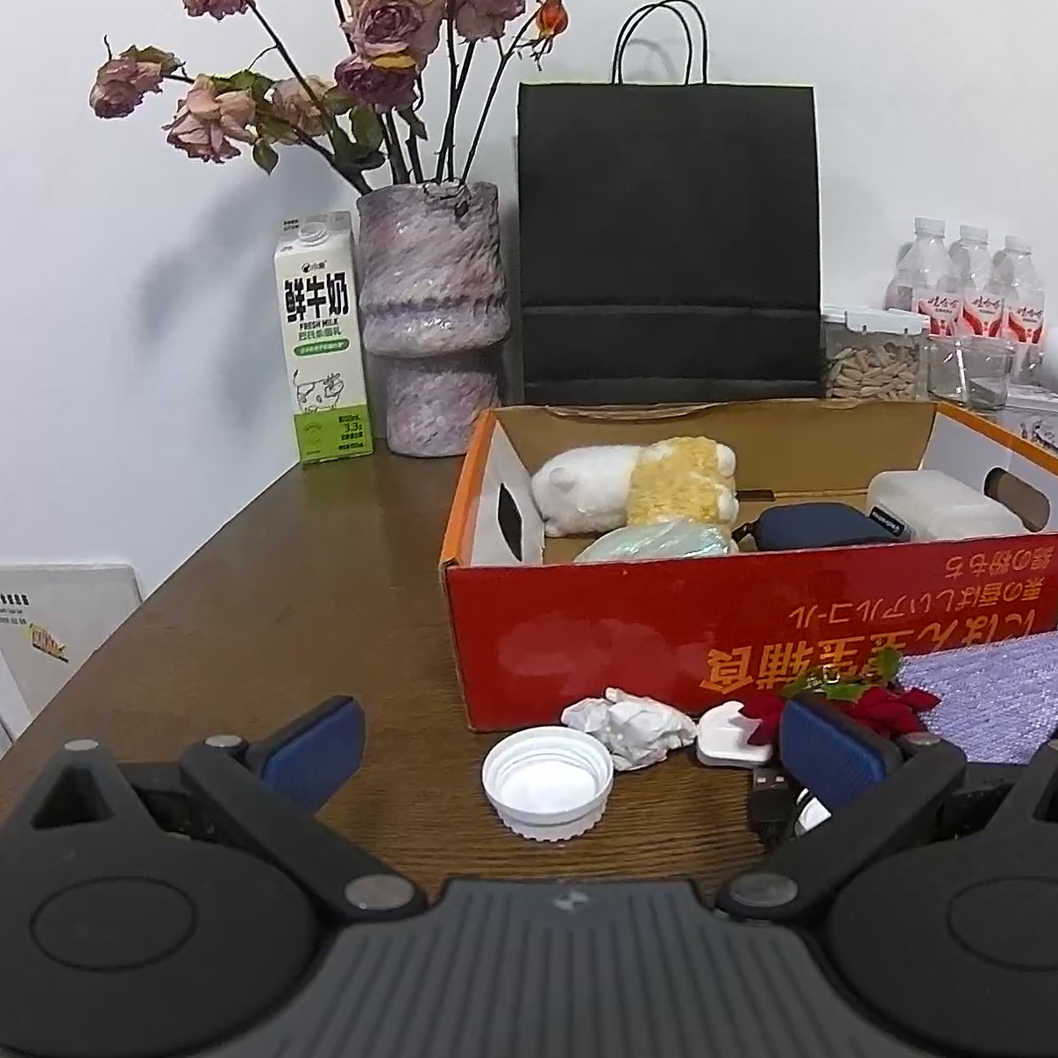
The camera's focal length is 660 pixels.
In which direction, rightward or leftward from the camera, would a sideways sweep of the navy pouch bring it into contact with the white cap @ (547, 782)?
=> leftward
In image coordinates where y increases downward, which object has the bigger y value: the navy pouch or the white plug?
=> the white plug
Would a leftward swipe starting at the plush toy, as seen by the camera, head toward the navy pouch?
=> no
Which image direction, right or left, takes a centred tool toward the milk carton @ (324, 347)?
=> left
